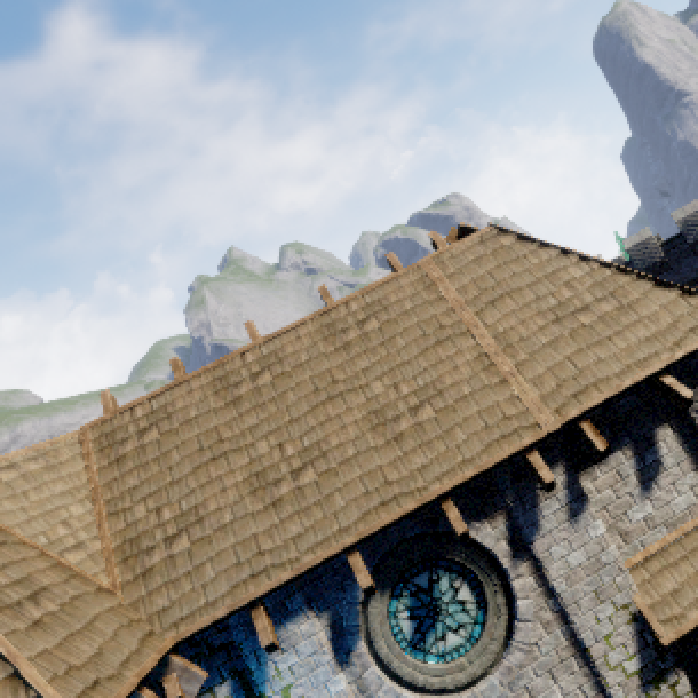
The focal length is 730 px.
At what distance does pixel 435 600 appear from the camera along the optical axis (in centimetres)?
1001

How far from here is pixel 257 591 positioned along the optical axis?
936 cm

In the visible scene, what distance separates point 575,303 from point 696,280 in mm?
24684

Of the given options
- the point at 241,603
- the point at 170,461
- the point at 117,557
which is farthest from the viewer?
the point at 170,461

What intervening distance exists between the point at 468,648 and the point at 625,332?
4817mm

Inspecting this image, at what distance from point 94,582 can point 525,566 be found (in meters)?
5.52

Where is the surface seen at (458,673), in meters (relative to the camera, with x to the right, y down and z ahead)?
(1.48, 4.19, 9.78)

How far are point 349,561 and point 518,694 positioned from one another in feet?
9.24

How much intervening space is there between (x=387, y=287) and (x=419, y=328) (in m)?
1.05

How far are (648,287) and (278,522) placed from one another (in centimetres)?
628

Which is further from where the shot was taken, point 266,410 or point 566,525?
point 266,410

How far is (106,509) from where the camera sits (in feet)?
35.2

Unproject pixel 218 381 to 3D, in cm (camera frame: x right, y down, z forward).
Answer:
(-194, 46, 1161)

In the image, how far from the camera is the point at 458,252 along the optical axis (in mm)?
11944

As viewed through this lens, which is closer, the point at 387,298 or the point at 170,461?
the point at 170,461

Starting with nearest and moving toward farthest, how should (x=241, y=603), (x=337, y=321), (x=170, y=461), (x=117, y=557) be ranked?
1. (x=241, y=603)
2. (x=117, y=557)
3. (x=170, y=461)
4. (x=337, y=321)

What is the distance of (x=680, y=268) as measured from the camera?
32.1 meters

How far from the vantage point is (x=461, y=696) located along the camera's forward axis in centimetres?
961

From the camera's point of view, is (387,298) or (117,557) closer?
(117,557)

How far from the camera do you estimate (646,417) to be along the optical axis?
33.4 feet

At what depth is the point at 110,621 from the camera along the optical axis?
8957mm

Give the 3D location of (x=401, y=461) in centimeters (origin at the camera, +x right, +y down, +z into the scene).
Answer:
(75, 148, 996)

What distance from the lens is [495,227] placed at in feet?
39.5
